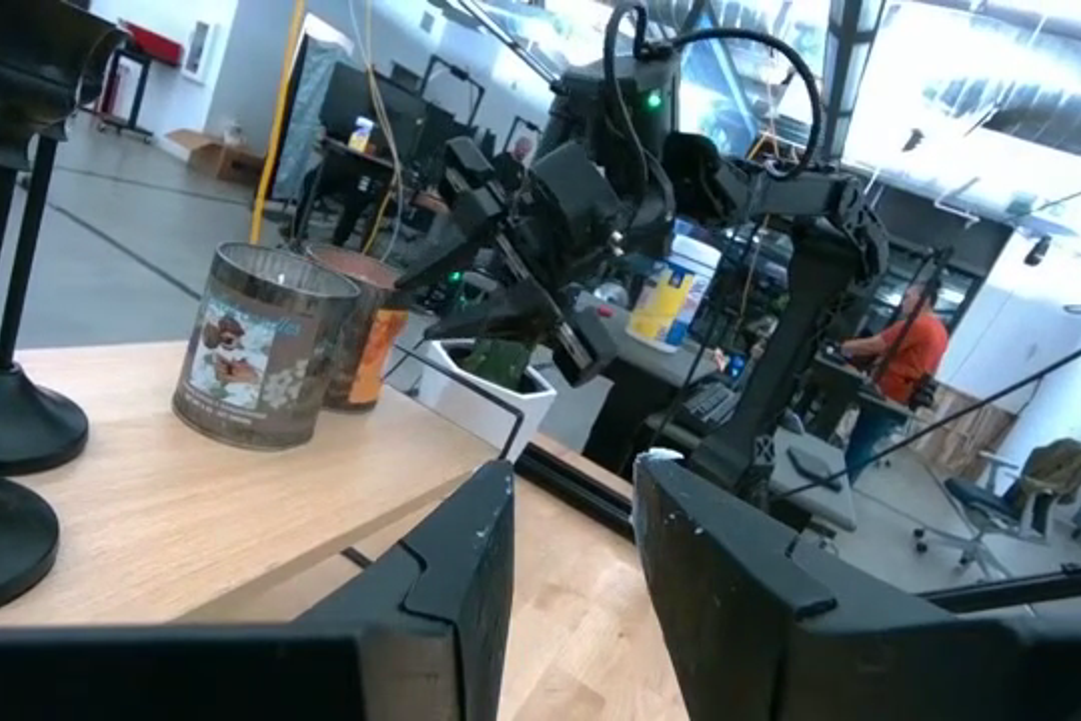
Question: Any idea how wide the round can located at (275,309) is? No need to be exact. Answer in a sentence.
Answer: The estimated width of the round can located at (275,309) is 7 centimetres.

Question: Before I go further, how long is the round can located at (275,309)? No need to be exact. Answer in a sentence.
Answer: Measured along its longest side, the round can located at (275,309) is about 11 centimetres.

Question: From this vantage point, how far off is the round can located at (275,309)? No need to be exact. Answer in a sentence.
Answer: As far as I can tell, the round can located at (275,309) is 31 centimetres from the camera.

